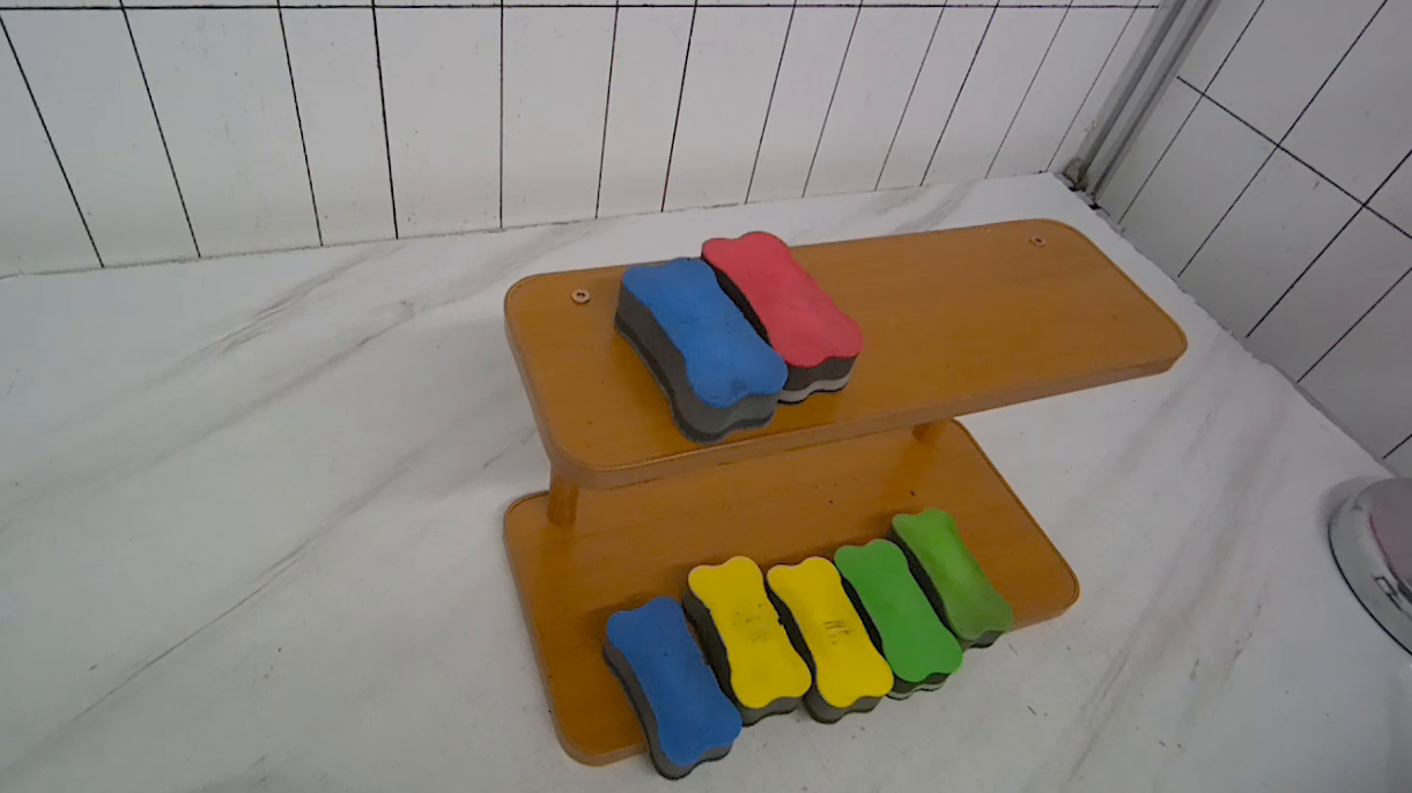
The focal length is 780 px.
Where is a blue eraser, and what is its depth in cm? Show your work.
Location: (690, 720)
Opposite edges: (631, 609), (706, 759)
Span in pixels = sqrt((706 - 631)**2 + (759 - 609)**2) = 168 px
True span ~ 6.7 cm
Distance = focal length * true span / span in pixels = 780 * 6.7 / 168 = 31.1 cm
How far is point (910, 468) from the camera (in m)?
0.460
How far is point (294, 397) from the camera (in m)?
0.436
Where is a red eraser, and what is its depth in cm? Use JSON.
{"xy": [813, 334], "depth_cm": 27.9}
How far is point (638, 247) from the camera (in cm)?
57.1
